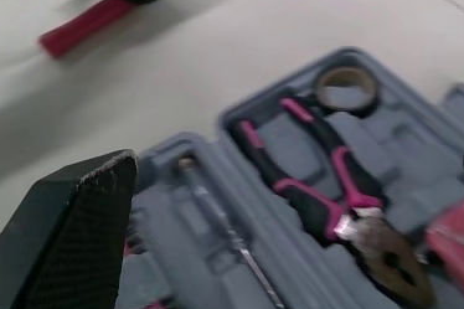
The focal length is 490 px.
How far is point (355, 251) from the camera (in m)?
0.249
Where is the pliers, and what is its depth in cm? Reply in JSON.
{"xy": [359, 225], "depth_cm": 25.7}
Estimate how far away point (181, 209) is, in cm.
28.5
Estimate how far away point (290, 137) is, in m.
0.307
